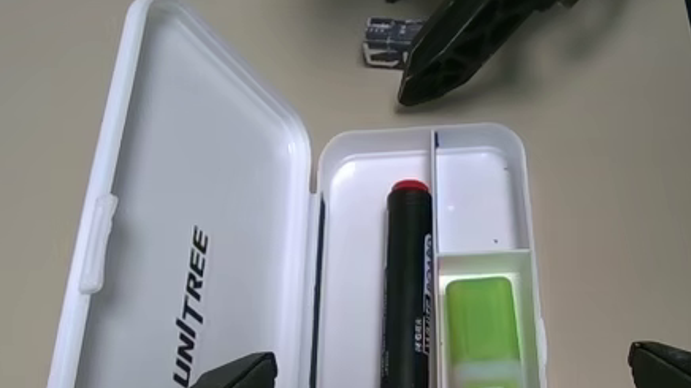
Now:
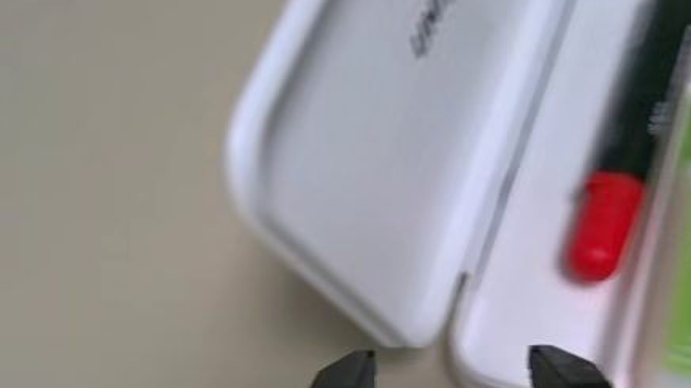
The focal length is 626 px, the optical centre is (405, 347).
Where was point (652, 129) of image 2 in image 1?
[419, 346]
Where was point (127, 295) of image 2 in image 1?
out of view
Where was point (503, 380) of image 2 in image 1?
out of view
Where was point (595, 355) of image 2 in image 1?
out of view
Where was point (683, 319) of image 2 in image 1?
out of view
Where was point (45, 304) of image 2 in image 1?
out of view
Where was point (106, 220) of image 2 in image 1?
out of view
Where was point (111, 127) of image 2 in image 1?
out of view
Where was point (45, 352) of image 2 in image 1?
out of view
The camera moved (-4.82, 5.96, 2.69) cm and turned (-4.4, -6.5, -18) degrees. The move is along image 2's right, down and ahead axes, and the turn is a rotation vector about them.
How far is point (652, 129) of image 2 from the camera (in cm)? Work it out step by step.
Same point in image 1: (419, 346)
Lens distortion: small
With the camera's turn undone = (419, 346) rotated by (4.4, 6.5, 18) degrees = (497, 314)
Parallax in y = 314 − 129 = 185 px
Pixels from centre = 314 − 347 = -33 px
Depth = (focal length × move down − pixels from centre × move ahead) / parallax = (626 × 5.96 − (-33) × 2.69) / 185 = (3730.96 − (-88.77)) / 185 = 3819.73 / 185 = 20.6 cm
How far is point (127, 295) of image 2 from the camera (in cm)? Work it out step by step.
Same point in image 1: out of view, so can't triangulate
Depth by eye ≈ 21.3 cm
